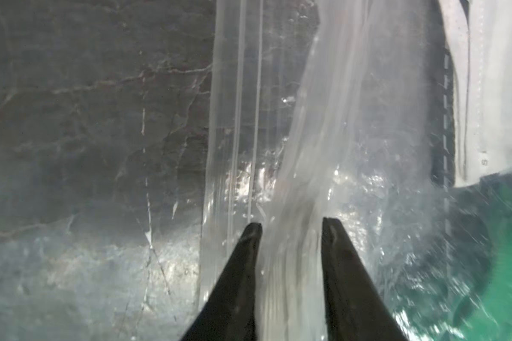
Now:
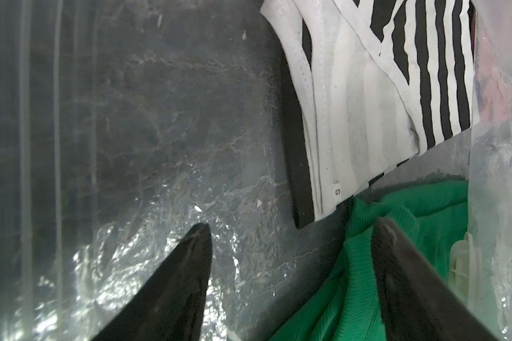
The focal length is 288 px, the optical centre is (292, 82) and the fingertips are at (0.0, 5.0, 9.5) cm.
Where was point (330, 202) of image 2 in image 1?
[474, 171]
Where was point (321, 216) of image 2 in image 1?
[463, 183]
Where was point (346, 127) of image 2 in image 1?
[500, 96]
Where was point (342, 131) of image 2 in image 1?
[495, 99]
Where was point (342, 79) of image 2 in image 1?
[504, 42]
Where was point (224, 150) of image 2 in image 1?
[371, 98]
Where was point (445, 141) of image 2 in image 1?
out of view
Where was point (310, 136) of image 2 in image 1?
[460, 95]
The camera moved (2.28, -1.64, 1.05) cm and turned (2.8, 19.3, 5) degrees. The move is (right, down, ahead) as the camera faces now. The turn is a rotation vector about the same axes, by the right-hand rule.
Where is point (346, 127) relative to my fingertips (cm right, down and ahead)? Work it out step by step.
Same point in image 1: (500, 96)
Lens distortion: small
Corrected for the turn = (500, 96) rotated by (-2.8, -19.3, -5) degrees = (379, 95)
Parallax in x = 379 − 346 = 33 px
Pixels from centre = 379 − 292 = 87 px
Depth = (focal length × move right − pixels from centre × move ahead) / parallax = (288 × 2.28 − 87 × 1.05) / 33 = (656.64 − 91.35) / 33 = 565.29 / 33 = 17.1 cm
Right of the camera ≈ 3.2 cm
Down from the camera ≈ 2.5 cm
Offset = (right, down, depth) − fingertips = (3.2, 2.5, 17.1) − (0.0, 5.0, 9.5) = (3.2, -2.5, 7.6) cm
Between the fingers? no
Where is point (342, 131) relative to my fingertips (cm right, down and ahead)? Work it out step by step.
Same point in image 1: (495, 99)
Lens distortion: small
Corrected for the turn = (495, 99) rotated by (-2.8, -19.3, -5) degrees = (375, 98)
Parallax in x = 375 − 342 = 33 px
Pixels from centre = 375 − 292 = 83 px
Depth = (focal length × move right − pixels from centre × move ahead) / parallax = (288 × 2.28 − 83 × 1.05) / 33 = (656.64 − 87.15) / 33 = 569.49 / 33 = 17.3 cm
Right of the camera ≈ 3.0 cm
Down from the camera ≈ 2.7 cm
Offset = (right, down, depth) − fingertips = (3.0, 2.7, 17.3) − (0.0, 5.0, 9.5) = (3.0, -2.3, 7.8) cm
Between the fingers? no
